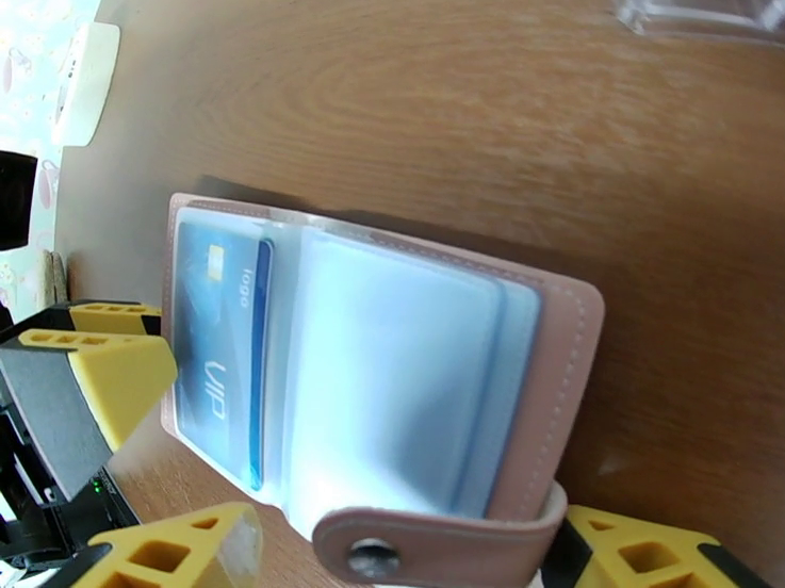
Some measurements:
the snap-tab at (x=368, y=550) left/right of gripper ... left
